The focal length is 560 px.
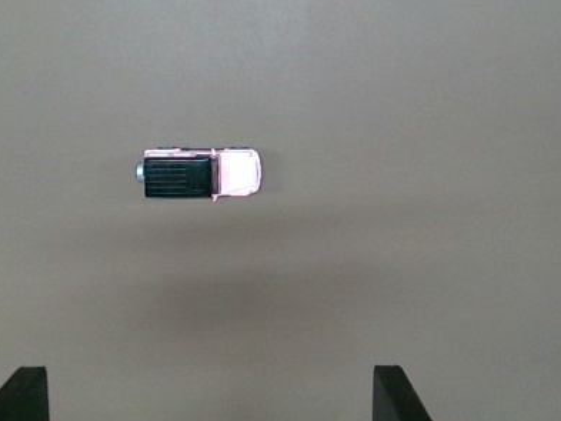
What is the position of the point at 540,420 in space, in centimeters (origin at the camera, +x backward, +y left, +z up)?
(-70.0, -31.0, -25.0)

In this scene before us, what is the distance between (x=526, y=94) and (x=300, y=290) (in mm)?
331

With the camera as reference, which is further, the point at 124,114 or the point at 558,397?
the point at 558,397

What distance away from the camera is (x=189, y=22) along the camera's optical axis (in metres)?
0.578

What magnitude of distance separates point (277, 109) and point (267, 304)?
22.6 cm

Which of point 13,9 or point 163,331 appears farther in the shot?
point 163,331

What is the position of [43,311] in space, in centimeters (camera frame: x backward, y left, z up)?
(-64.5, 28.0, -11.9)

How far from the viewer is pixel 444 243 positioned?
25.43 inches

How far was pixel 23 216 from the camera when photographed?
618 millimetres

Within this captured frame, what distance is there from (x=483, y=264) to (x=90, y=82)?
19.24 inches

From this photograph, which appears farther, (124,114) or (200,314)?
(200,314)

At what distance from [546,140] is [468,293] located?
0.193 m

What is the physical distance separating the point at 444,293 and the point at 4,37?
1.876 ft

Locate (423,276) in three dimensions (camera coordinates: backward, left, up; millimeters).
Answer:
(-654, -163, -74)

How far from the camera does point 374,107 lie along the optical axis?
23.93 inches

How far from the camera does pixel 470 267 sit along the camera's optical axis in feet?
2.145

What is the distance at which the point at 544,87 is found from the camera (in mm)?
611

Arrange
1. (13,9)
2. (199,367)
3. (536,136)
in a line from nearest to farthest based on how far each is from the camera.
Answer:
1. (13,9)
2. (536,136)
3. (199,367)

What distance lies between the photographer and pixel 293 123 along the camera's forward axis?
0.608 metres

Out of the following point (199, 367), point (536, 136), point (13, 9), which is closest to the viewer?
point (13, 9)

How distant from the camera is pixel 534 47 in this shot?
0.600 meters

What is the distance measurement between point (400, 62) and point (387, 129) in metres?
0.074

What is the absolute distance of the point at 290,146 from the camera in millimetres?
614
